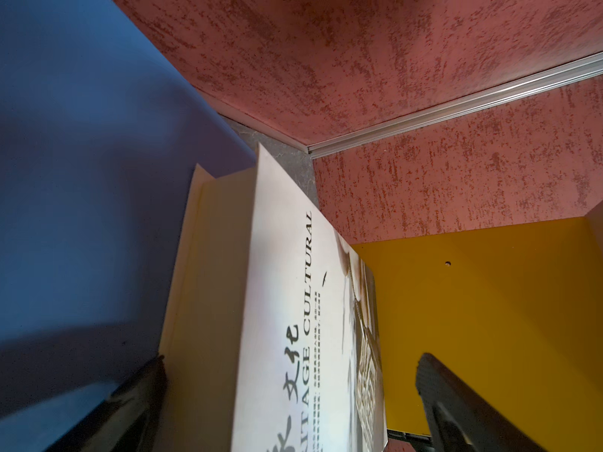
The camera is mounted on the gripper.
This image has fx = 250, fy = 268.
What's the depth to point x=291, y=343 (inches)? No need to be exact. 4 in
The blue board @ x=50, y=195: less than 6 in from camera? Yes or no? yes
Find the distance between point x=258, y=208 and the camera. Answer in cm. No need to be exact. 11 cm
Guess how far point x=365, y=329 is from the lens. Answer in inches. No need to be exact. 10 in
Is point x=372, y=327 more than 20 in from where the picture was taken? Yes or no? no
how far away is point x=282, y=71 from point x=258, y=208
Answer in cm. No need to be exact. 33 cm
